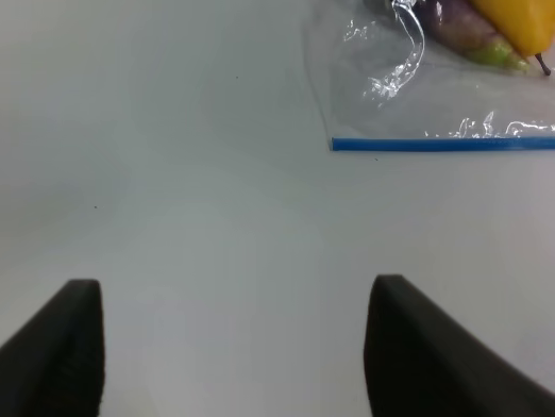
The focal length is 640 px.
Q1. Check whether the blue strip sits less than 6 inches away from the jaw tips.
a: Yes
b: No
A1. b

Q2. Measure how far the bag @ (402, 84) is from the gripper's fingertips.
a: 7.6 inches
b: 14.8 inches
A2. b

